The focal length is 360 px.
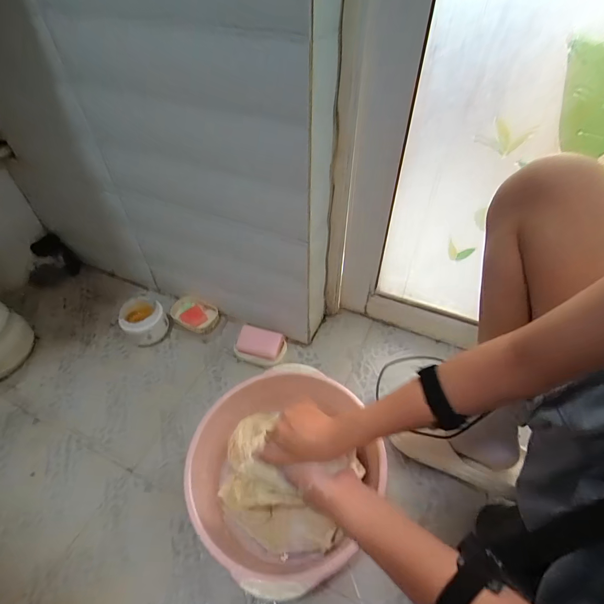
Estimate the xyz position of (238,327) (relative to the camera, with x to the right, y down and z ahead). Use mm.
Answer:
(-162, 65, 918)

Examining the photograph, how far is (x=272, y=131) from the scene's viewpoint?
0.60m

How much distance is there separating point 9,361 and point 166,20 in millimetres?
799

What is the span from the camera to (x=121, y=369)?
85.9 cm

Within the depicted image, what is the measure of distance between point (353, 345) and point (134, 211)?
0.61m

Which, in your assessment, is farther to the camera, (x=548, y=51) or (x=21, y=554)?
(x=21, y=554)

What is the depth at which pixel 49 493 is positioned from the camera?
0.67m

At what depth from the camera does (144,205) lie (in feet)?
2.60

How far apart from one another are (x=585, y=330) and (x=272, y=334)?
2.104 feet

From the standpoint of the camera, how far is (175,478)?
2.224ft

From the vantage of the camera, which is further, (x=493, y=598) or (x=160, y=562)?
(x=160, y=562)

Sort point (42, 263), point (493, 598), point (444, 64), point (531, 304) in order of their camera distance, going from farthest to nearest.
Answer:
point (42, 263) → point (444, 64) → point (531, 304) → point (493, 598)

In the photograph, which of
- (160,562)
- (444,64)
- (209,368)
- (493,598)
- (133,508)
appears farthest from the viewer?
(209,368)

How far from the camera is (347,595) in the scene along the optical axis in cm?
54.6

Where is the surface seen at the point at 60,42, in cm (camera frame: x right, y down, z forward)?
(-38.7, -41.7, 57.1)

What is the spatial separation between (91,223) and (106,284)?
0.609ft

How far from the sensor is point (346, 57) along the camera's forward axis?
491 millimetres

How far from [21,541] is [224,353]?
1.609 ft

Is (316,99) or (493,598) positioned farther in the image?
(316,99)

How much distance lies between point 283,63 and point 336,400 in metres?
0.55

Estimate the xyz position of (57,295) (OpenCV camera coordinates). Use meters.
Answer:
(-0.699, -0.019, 1.021)

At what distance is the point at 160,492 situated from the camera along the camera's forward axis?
2.157ft

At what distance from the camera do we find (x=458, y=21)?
48.3 cm
